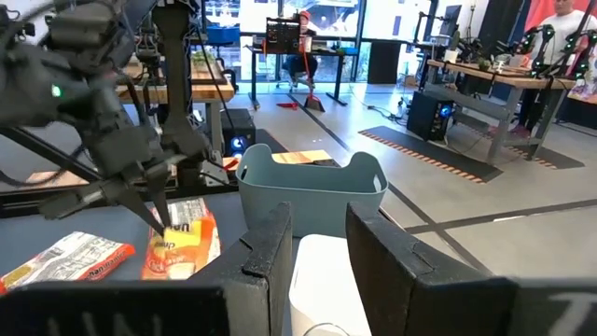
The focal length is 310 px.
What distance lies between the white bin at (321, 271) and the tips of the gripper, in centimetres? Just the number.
32.0
